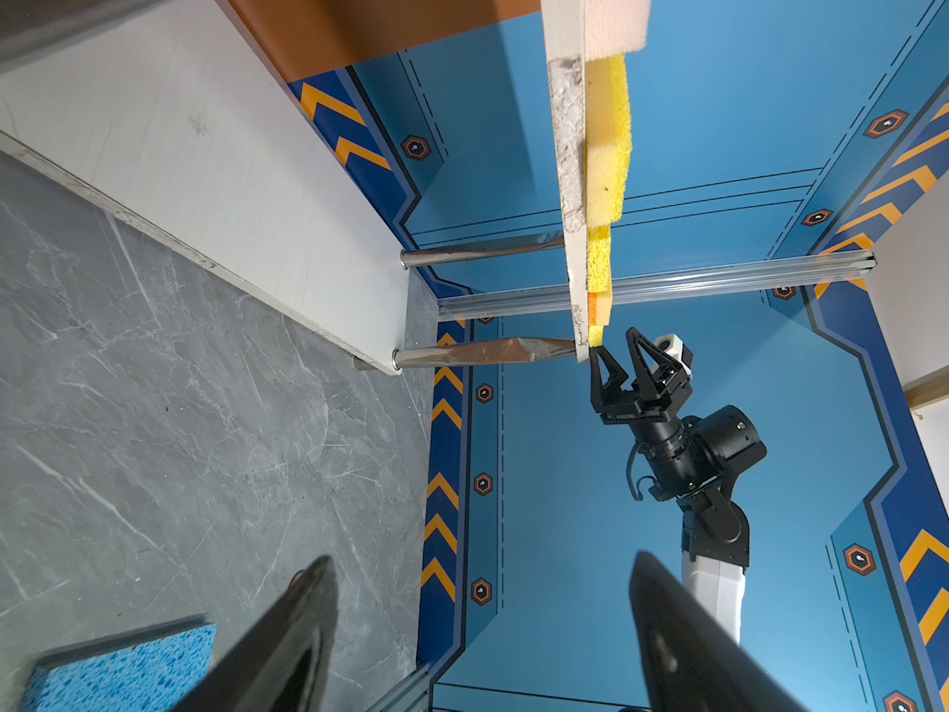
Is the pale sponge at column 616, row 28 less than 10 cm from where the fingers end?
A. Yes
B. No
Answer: B
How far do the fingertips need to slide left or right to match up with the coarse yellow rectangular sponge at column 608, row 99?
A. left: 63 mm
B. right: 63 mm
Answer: B
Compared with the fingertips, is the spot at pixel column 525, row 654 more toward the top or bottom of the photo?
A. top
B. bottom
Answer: B
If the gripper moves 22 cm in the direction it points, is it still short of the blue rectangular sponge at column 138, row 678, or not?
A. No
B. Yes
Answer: A
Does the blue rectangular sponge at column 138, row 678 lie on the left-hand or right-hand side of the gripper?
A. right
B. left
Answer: B
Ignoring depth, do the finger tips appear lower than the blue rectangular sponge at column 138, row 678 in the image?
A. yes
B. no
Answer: B
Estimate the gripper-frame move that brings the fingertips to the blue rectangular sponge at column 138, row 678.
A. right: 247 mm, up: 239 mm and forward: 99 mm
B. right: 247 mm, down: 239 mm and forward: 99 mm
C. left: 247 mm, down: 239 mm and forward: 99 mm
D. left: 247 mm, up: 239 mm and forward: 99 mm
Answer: C
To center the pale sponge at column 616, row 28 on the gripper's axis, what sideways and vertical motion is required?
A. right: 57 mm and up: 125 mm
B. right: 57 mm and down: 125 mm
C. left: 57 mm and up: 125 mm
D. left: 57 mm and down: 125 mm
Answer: A
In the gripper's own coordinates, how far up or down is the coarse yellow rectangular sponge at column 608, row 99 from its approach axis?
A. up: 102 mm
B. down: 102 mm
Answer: A
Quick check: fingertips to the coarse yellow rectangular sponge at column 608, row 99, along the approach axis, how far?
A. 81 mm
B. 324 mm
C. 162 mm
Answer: C
